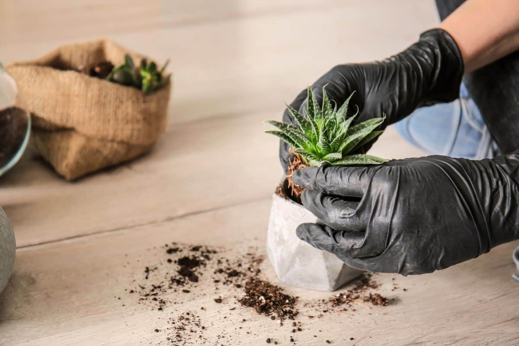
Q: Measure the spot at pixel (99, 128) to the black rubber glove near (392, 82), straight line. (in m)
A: 0.300 m
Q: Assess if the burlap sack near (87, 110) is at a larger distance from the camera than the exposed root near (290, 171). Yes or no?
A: yes
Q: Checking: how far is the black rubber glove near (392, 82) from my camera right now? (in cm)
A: 78.1 cm
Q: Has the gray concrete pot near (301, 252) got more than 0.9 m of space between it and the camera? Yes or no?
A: no
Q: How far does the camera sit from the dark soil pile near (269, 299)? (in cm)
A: 73.4 cm
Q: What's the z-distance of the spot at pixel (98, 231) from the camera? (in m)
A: 0.819 m
